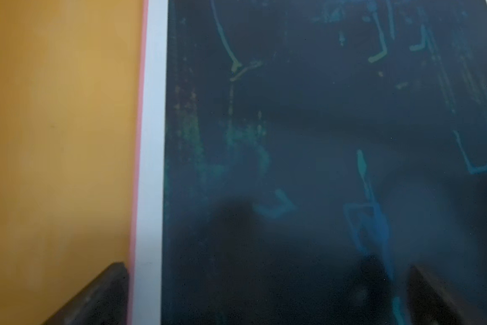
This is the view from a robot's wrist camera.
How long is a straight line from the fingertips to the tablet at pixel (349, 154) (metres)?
Around 0.052 m, I'd say.
